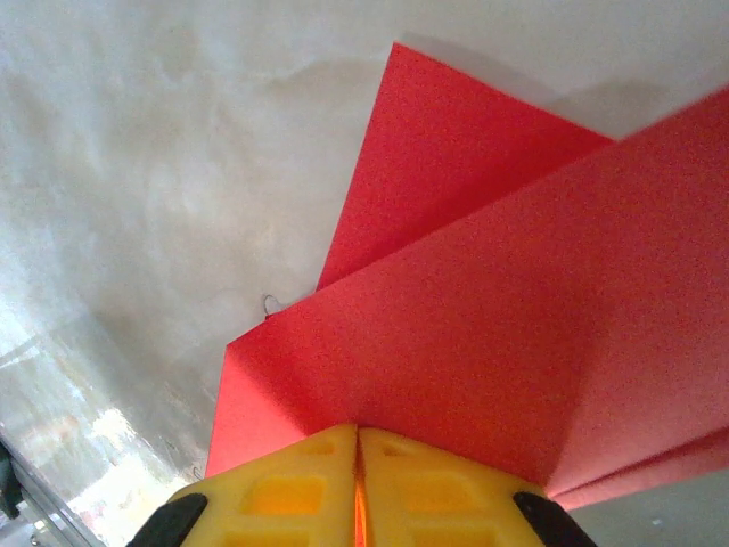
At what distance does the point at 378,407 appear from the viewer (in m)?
0.080

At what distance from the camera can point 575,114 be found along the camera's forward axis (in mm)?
52

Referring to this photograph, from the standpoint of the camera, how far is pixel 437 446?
0.078m

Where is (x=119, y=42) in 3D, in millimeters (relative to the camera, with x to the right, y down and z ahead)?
(-54, -52, 97)

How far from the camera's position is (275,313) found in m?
0.088

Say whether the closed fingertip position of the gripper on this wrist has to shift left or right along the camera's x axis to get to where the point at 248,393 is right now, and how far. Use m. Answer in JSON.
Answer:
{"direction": "left", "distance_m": 0.026}

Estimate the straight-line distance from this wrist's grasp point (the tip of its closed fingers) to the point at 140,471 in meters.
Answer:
0.124

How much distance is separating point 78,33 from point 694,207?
0.421 feet

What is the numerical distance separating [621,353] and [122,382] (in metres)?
0.156

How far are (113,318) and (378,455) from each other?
0.108m

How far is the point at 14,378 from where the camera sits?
24.0 cm

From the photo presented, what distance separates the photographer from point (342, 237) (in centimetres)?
7.7

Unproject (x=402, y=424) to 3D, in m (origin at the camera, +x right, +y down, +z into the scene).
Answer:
(0.007, 0.026, 0.079)

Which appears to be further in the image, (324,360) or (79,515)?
(79,515)

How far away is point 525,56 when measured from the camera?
53 millimetres

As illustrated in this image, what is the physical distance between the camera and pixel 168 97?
9.3cm

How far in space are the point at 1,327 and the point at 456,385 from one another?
0.815 ft

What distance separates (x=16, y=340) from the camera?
0.703 ft

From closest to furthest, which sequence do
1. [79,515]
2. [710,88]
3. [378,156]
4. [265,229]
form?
[710,88] < [378,156] < [265,229] < [79,515]

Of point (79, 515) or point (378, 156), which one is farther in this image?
point (79, 515)

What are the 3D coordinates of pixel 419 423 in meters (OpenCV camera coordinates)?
(0.009, 0.025, 0.077)

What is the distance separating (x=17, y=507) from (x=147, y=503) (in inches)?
9.73

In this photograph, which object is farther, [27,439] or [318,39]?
[27,439]

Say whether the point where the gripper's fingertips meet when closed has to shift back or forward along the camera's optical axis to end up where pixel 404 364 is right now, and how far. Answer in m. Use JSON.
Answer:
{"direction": "back", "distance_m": 0.019}

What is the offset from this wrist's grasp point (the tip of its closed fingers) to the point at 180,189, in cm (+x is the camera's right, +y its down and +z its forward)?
(-4.2, -5.5, 0.8)

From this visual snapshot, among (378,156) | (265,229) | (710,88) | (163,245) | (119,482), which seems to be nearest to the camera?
(710,88)
